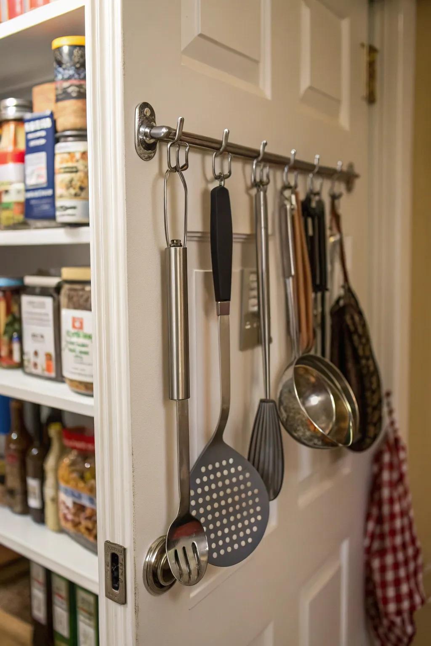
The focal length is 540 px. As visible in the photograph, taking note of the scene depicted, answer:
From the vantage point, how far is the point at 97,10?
65 centimetres

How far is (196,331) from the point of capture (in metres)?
0.77

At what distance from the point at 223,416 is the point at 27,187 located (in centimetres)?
48

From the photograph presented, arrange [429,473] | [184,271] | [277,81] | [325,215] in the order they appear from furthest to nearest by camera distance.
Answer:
[429,473]
[325,215]
[277,81]
[184,271]

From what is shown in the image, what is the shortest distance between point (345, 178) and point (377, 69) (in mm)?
324

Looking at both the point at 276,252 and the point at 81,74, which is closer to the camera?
the point at 81,74

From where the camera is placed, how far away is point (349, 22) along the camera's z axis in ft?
3.71

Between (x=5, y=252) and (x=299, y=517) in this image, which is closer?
(x=299, y=517)

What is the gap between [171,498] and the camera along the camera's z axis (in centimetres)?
74

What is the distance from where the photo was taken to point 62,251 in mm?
1191

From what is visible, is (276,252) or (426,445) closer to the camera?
(276,252)

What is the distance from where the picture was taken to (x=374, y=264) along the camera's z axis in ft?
4.28

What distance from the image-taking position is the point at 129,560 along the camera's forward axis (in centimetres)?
68

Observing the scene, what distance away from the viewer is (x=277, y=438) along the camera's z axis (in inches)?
33.7

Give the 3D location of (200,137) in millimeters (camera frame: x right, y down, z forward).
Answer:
(-20, -244, 712)

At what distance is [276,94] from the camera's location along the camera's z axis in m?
0.91

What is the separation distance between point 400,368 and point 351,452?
0.83 ft

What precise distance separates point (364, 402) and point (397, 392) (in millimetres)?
277

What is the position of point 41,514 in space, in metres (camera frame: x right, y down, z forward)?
(-0.32, 0.35, 1.00)

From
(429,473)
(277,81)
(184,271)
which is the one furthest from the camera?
(429,473)

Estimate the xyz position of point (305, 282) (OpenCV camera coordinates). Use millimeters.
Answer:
(158, -70, 950)

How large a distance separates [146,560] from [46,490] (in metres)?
0.35

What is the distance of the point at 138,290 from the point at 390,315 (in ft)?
2.65
